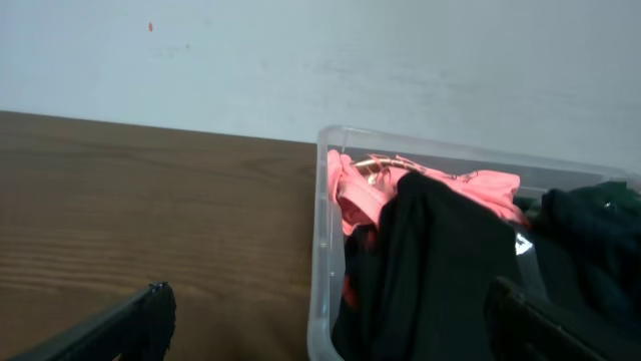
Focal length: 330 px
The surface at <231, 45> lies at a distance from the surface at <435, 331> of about 488 millimeters.
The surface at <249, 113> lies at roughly 571 millimeters from the camera.
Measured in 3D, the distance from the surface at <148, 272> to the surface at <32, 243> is 126 millimeters.
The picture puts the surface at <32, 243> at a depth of 328 millimeters.
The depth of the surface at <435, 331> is 179 millimeters.
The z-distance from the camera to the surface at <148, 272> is 321 millimeters.
